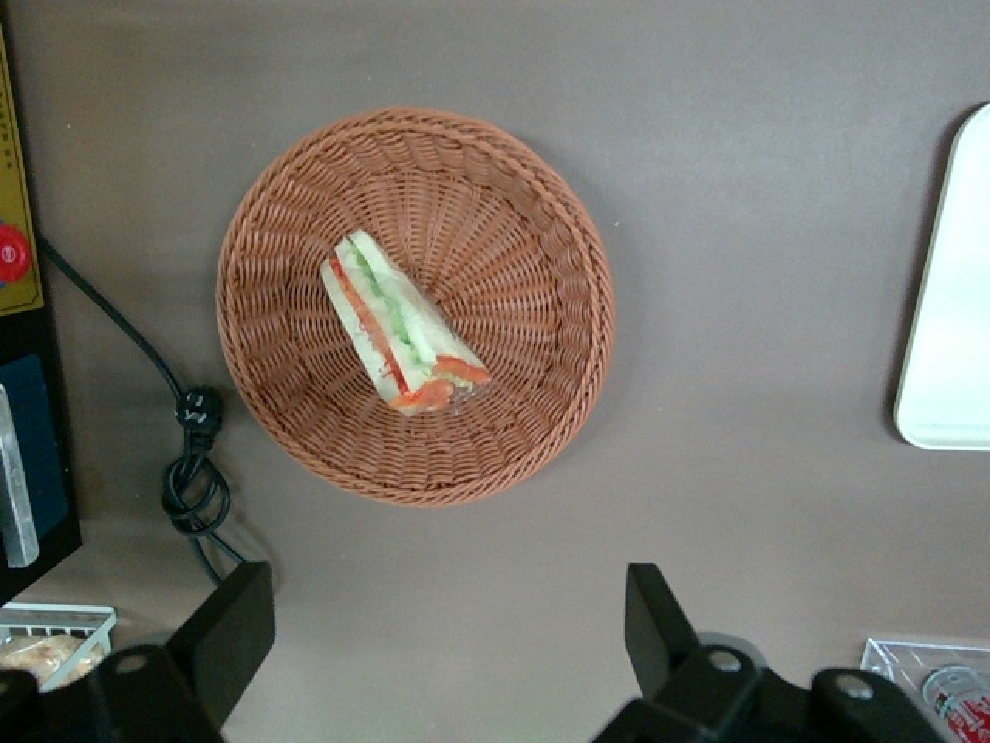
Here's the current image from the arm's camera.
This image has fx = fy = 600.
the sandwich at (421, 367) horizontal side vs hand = left
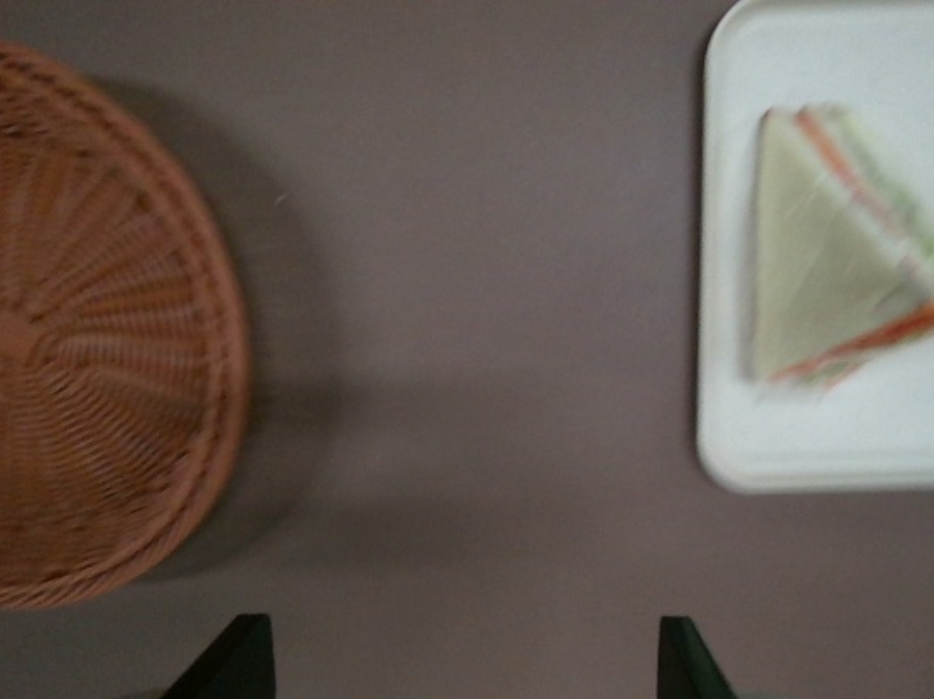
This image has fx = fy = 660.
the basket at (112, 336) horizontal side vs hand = left
